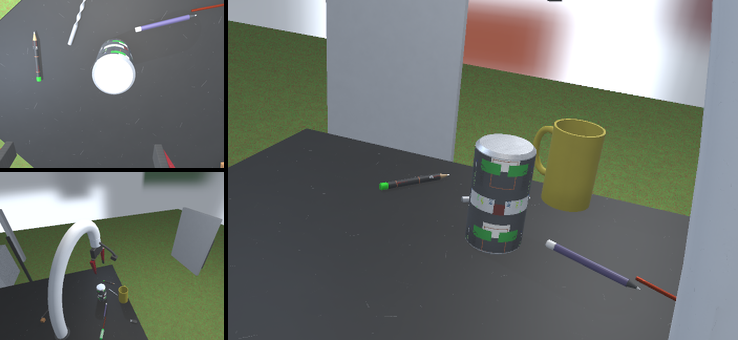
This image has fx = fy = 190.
What's the depth to the pen @ (164, 23)? Use millimeters.
Depth: 364 millimetres.
The can @ (114, 67) — depth? Use millimeters.
Roughly 284 millimetres.
Give me the range from the camera to the spot at (208, 81). Use millimeters.
Approximately 419 millimetres.
What is the depth value of the spot at (47, 124)? Use millimeters.
479 millimetres from the camera.
Is distance camera to the spot at (60, 101) smaller than 300 millimetres? Return a boolean.
false
I'm checking: the spot at (113, 155) further than 830 millimetres from the camera? Return a boolean.
false
how far the can @ (114, 67) from the pen @ (164, 23)
Use millimeters.
I'd say 154 millimetres.
farther from camera: the spot at (140, 127) than the spot at (29, 42)? Return a boolean.
true
